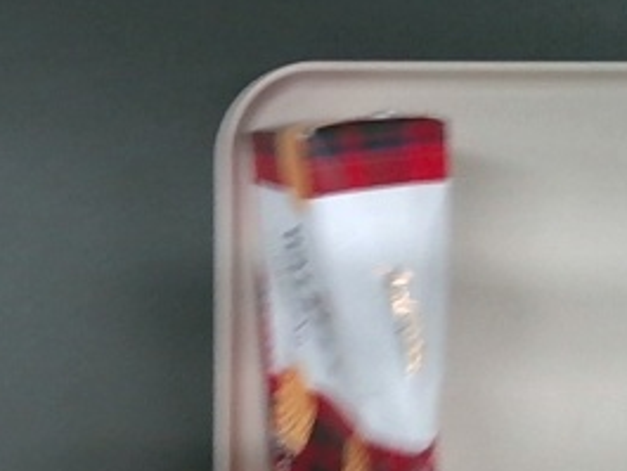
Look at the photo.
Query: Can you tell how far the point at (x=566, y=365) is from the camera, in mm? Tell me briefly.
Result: Looking through the camera, the point at (x=566, y=365) is about 388 millimeters away.
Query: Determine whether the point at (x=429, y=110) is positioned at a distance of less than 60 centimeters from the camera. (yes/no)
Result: Yes
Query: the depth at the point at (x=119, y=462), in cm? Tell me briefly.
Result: The point at (x=119, y=462) appears at a camera distance of 36.0 centimeters.
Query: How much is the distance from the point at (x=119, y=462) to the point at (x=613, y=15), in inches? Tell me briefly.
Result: The distance from the point at (x=119, y=462) to the point at (x=613, y=15) is 10.2 inches.
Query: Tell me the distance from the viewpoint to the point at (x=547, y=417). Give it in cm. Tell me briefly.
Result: In this image, the depth of the point at (x=547, y=417) is roughly 38.8 centimeters.
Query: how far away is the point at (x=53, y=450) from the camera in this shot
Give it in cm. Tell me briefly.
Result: Looking through the camera, the point at (x=53, y=450) is about 35.4 centimeters away.
